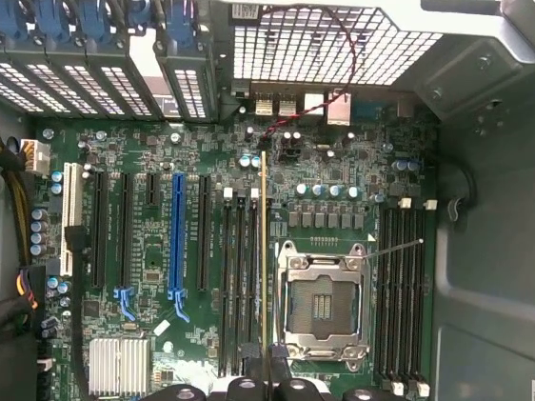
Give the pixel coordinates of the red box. Can't see any red box.
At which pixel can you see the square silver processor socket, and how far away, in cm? (321, 305), 29.9 cm
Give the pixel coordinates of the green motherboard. (176, 143)
